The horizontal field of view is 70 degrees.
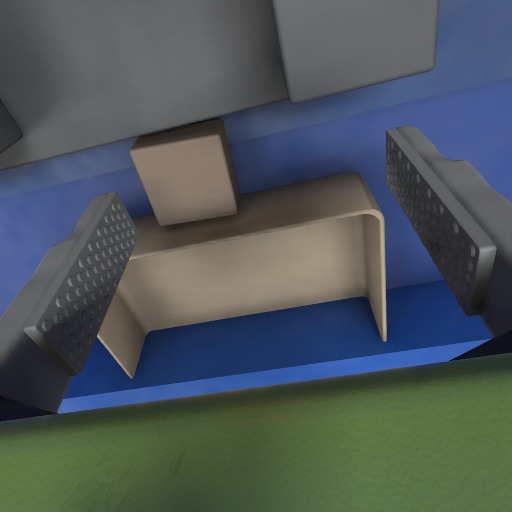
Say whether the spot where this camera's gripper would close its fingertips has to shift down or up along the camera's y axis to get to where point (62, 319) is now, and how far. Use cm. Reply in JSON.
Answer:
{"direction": "down", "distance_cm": 4.5}

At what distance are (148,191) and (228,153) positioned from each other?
50mm

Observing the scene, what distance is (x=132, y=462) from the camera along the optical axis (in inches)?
1.76

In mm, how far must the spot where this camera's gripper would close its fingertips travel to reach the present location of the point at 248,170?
91

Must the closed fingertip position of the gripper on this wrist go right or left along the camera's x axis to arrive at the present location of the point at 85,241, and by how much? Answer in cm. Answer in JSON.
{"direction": "left", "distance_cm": 5.4}

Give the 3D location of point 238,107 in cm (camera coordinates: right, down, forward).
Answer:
(-0.9, -7.7, 18.7)

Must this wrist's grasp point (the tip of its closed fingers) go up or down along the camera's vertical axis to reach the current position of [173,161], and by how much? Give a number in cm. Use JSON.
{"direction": "up", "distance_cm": 2.4}

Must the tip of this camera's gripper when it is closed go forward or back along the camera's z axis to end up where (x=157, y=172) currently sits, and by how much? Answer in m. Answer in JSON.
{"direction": "forward", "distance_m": 0.055}

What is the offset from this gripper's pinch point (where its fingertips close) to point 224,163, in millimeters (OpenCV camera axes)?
(-15, -23, 52)

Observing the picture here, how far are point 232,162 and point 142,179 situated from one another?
54mm

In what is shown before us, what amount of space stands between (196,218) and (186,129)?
51 millimetres

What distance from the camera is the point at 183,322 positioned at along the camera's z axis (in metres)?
0.317

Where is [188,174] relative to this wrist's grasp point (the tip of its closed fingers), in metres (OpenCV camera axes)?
(-0.035, -0.018, 0.056)

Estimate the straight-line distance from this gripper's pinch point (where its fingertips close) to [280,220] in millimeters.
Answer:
61

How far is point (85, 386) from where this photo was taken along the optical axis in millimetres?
293

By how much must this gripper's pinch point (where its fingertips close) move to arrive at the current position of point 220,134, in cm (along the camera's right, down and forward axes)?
(-1.6, -3.6, 4.5)

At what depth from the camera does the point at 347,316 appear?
28.5cm

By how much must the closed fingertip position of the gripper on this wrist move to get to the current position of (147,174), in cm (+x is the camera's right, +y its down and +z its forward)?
(-5.8, -1.8, 5.6)

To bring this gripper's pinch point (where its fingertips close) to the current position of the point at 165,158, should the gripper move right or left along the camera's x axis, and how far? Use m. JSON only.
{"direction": "left", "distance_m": 0.046}

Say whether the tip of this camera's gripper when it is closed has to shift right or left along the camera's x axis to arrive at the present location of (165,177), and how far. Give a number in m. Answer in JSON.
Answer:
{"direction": "left", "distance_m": 0.048}
